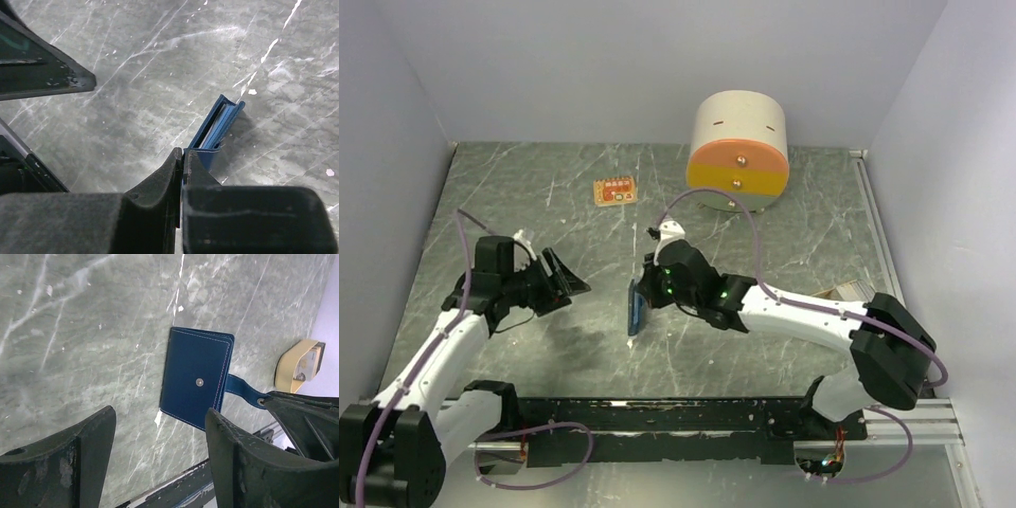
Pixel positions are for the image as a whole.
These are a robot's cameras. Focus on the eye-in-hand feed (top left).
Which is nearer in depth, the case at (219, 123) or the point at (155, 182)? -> point at (155, 182)
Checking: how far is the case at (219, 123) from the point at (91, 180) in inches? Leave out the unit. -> 9.0
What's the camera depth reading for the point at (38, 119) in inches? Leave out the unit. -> 15.9
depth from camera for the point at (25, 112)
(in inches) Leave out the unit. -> 16.5
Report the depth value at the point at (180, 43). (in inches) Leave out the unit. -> 11.5
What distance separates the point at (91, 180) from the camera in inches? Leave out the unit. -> 13.5
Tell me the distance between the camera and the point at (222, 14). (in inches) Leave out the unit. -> 10.6
